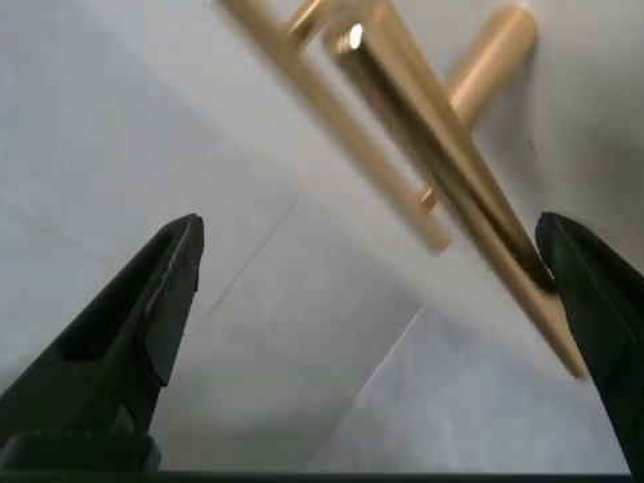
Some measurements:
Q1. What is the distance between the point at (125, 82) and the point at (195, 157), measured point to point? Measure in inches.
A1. Best guess: 4.1 in.

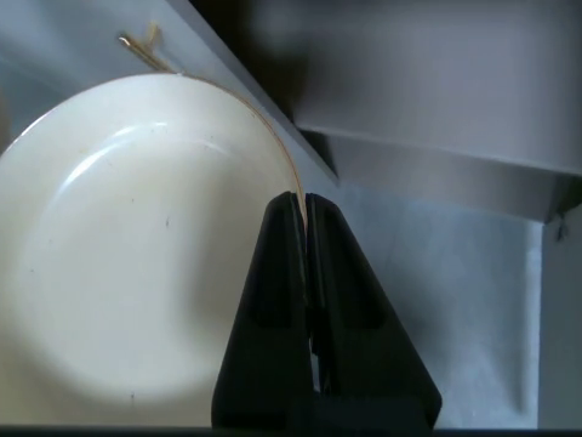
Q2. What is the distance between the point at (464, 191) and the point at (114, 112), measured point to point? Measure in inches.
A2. Best guess: 27.6 in.

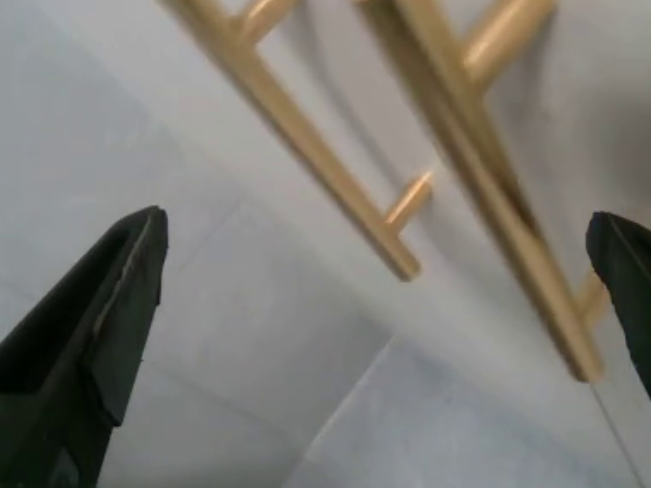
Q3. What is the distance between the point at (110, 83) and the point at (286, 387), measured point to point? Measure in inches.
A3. Best guess: 17.4 in.

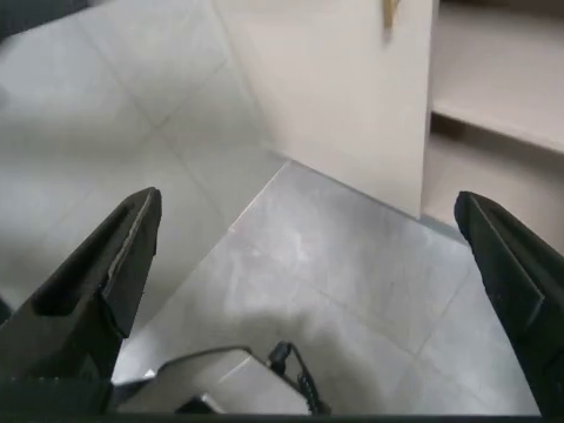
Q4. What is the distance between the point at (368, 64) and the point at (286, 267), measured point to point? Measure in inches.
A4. Best guess: 23.8 in.

